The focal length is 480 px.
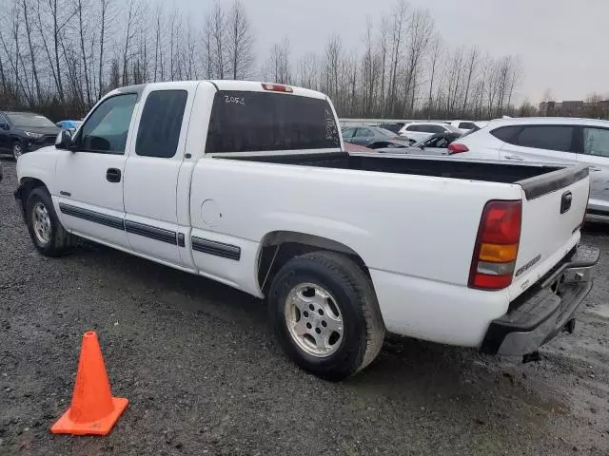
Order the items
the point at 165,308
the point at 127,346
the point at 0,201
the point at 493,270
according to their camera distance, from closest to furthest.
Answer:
the point at 493,270
the point at 127,346
the point at 165,308
the point at 0,201

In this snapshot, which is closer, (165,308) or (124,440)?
(124,440)

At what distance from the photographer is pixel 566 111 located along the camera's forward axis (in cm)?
4375

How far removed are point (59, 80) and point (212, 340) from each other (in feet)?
117

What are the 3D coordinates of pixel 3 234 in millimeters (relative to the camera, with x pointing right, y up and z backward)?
(-4126, -85, -6641)

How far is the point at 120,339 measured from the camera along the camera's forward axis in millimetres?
3619

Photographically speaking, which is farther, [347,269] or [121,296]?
[121,296]

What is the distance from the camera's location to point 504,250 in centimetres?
236

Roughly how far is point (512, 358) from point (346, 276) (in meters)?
1.59

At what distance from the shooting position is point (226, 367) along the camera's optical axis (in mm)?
3270

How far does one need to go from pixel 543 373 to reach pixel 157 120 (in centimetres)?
349

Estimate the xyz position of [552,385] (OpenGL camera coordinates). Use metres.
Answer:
(1.62, -1.03, -3.17)

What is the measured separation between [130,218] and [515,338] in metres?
3.14

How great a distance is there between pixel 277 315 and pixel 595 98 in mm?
55553

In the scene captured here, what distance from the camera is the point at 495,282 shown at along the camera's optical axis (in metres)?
2.39

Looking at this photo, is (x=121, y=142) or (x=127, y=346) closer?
(x=127, y=346)

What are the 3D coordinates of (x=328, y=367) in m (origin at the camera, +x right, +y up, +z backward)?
(0.15, -0.87, -3.02)

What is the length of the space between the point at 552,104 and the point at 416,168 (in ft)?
181

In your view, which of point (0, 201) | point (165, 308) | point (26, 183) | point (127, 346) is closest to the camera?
point (127, 346)

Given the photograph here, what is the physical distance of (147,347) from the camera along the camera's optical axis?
351cm

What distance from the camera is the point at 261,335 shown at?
377 centimetres

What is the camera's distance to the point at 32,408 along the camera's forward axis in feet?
9.09

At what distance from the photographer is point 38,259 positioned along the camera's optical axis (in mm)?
5441
